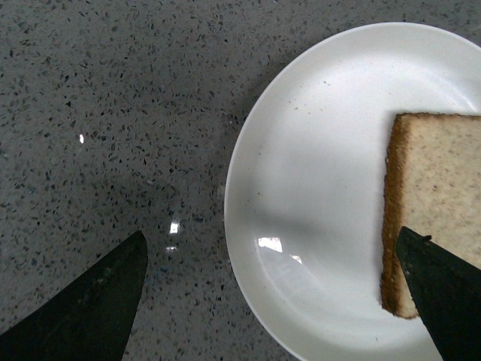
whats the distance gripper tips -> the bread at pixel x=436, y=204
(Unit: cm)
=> About 10.9 cm.
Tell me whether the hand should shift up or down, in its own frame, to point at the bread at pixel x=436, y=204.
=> Down.
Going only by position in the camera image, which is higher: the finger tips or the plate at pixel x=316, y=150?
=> The plate at pixel x=316, y=150.
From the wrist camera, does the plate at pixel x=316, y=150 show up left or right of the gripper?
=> Right.
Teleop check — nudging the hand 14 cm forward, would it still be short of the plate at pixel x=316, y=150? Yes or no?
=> No.
